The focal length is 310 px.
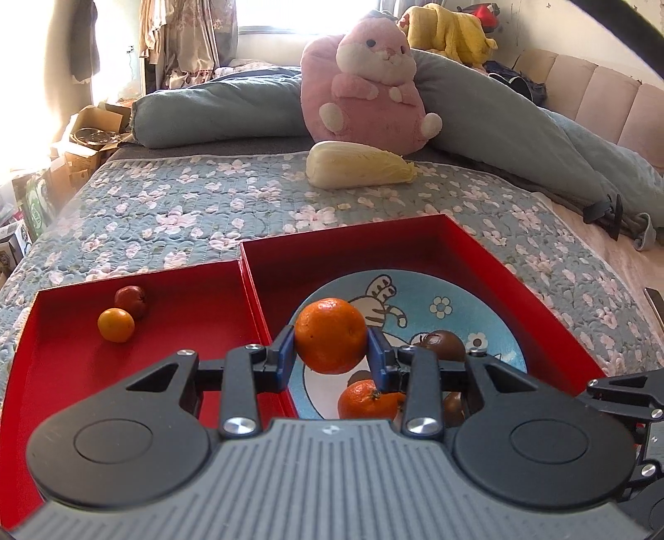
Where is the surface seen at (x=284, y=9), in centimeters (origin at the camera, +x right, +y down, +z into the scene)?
(-36.2, -189.6, 175.1)

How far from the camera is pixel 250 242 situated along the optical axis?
0.269 metres

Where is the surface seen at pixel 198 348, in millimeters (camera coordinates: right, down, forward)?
(-116, 75, 243)

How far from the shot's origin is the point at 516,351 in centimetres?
22.8

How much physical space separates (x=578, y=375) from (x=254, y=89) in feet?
2.672

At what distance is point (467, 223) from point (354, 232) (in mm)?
256

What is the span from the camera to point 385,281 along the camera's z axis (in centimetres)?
30.0

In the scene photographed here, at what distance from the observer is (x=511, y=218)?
0.493 m

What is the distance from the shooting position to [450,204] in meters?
0.515

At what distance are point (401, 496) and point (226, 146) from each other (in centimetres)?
74.5

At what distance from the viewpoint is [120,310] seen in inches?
8.99

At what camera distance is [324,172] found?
1.630ft

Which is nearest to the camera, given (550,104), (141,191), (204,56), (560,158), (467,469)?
(467,469)

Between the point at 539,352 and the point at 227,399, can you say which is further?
the point at 539,352

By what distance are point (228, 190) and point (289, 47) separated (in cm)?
205.5

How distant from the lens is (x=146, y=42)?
50.31 inches

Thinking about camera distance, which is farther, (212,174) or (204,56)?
(204,56)

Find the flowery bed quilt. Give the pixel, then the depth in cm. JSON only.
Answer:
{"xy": [174, 208], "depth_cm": 42.6}

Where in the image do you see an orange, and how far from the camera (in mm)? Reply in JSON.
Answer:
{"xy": [331, 341], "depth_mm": 131}
